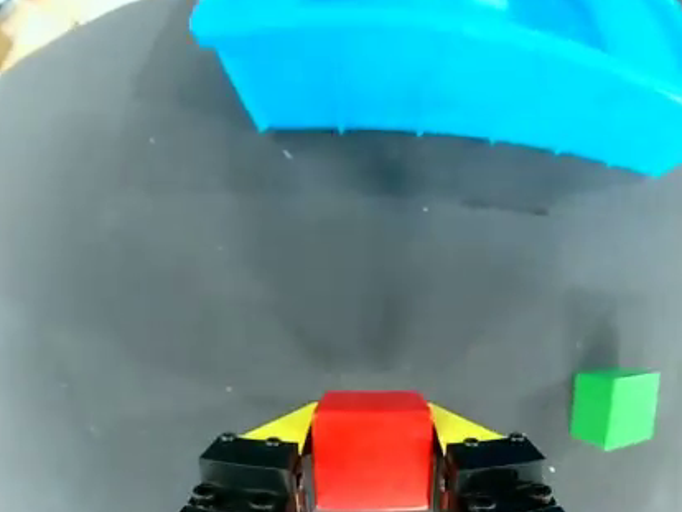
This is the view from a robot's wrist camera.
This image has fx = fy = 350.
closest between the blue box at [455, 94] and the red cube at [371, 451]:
The red cube
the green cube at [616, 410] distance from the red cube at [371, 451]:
9.8 centimeters
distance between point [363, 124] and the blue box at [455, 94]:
4.4 centimeters
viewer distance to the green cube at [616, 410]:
9.2 centimeters
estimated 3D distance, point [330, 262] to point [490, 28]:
10.2 centimeters
